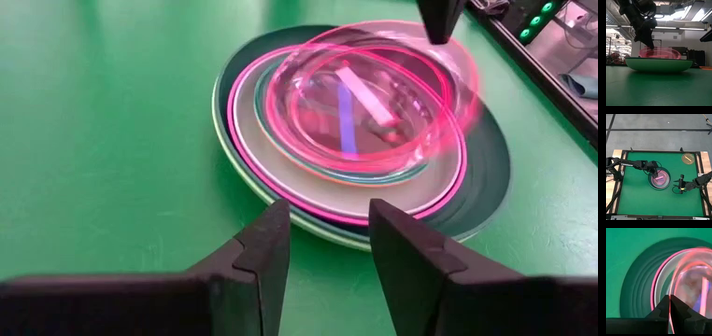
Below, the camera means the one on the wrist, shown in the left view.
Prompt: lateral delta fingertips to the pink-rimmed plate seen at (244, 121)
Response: left by 0.050 m

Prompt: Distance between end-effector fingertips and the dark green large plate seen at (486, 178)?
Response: 0.179 m

